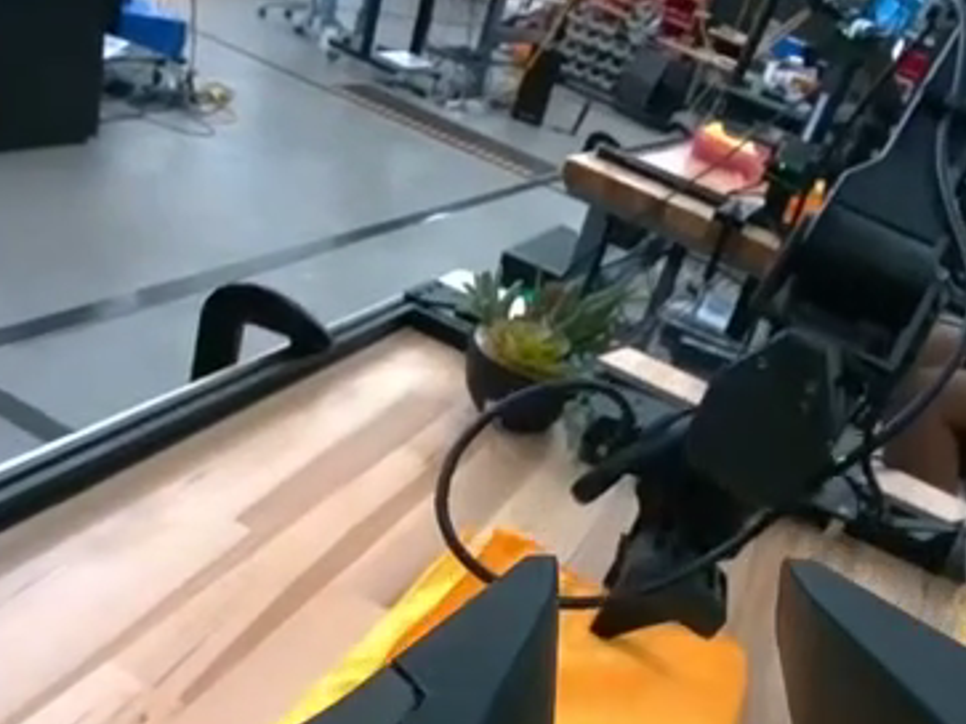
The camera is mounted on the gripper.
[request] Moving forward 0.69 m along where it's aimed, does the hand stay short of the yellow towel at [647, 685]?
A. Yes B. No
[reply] B
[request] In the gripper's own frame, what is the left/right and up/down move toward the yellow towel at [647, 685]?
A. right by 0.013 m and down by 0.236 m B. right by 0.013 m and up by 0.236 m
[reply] A
